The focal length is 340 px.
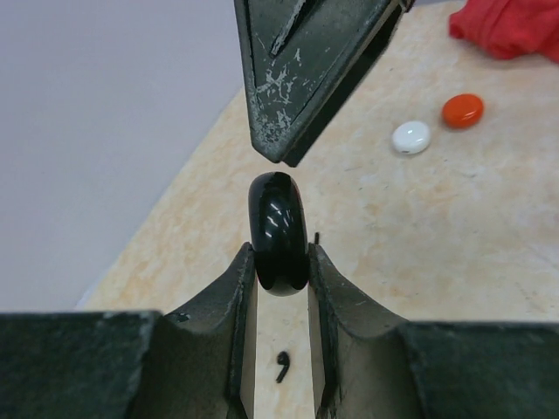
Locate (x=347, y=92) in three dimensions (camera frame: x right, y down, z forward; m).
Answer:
(0.032, -0.059, 0.170)

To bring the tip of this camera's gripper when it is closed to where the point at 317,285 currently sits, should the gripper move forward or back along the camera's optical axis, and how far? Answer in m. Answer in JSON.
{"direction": "back", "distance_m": 0.040}

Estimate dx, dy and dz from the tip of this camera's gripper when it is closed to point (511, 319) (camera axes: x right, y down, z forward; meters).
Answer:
(0.202, 0.079, 0.152)

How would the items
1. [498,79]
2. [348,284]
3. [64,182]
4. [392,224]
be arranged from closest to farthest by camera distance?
[348,284]
[392,224]
[498,79]
[64,182]

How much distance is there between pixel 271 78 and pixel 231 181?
1.609 feet

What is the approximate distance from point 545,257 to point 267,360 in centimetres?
30.1

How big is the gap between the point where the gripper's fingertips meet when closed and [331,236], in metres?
0.295

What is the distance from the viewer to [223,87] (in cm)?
73.6

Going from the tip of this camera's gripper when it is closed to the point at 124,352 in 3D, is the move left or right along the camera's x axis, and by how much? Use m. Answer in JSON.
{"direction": "left", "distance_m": 0.016}

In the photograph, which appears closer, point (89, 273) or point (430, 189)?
point (430, 189)

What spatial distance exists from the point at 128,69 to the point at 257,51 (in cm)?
56.7

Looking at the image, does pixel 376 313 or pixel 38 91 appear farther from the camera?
pixel 38 91

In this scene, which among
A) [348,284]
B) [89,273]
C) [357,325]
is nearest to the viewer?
[357,325]

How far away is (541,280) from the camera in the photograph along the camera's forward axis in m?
0.307

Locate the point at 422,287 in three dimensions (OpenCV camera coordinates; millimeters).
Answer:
(143, 80, 352)

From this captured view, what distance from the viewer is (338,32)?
0.352 ft

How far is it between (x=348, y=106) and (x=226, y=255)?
0.309 metres

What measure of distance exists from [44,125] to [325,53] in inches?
21.79

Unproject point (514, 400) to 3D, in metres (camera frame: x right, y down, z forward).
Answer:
(0.020, 0.017, 0.030)

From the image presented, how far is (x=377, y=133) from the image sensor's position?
496 mm

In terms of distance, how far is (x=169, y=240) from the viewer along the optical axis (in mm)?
591

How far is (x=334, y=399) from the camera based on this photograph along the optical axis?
77mm

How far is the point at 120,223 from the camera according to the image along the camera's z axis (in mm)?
633

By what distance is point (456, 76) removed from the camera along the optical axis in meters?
0.484

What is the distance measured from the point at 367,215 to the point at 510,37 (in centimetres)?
28.6

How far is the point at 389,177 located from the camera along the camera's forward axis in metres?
0.444

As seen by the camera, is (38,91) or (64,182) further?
(64,182)
